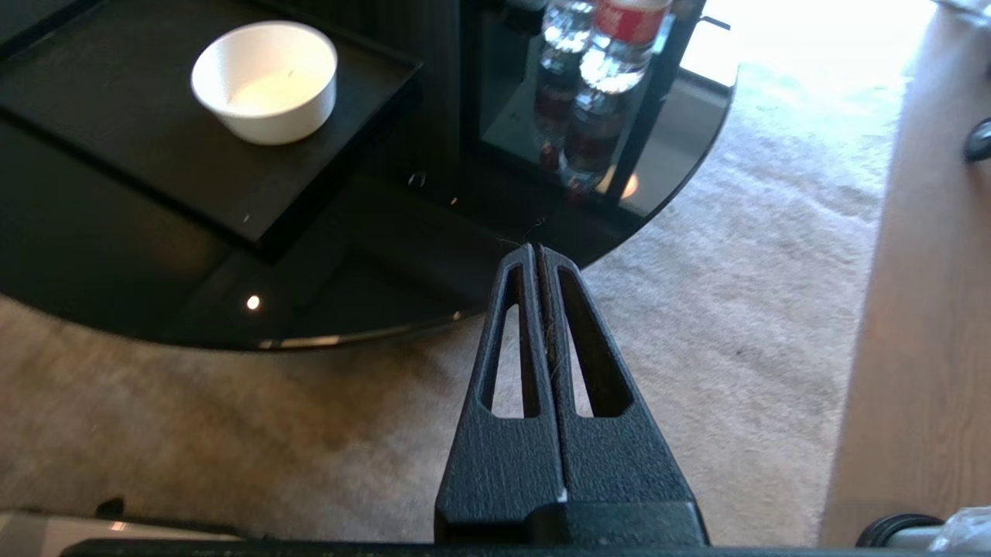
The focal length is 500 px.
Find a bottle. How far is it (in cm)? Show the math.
Pixel: (621, 45)
Endpoints: (593, 33), (652, 50)
Size in pixels = √((652 - 593)² + (50 - 33)²) = 61 px
Physical size ≈ 5.7 cm
Distance from the camera = focal length × physical size / size in pixels = 500 × 5.7 / 61 = 46.7 cm
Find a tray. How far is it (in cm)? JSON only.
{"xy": [94, 86], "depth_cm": 47.6}
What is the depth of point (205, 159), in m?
0.440
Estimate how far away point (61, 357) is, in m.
0.794
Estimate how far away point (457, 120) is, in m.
0.486
